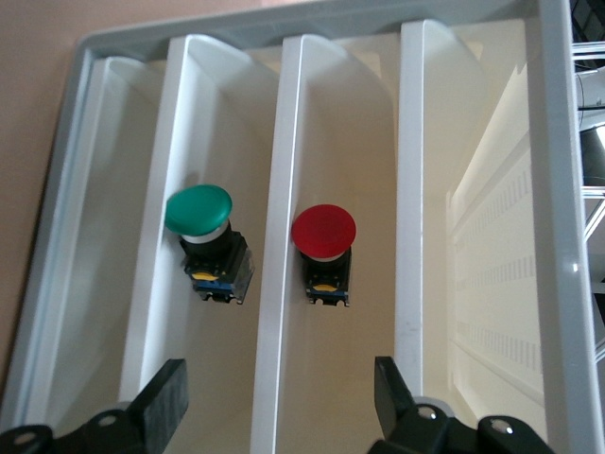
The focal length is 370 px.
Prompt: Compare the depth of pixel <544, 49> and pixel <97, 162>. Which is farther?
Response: Pixel <97, 162>

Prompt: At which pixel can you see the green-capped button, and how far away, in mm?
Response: <200, 213>, 203 millimetres

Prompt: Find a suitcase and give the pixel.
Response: No suitcase in this image

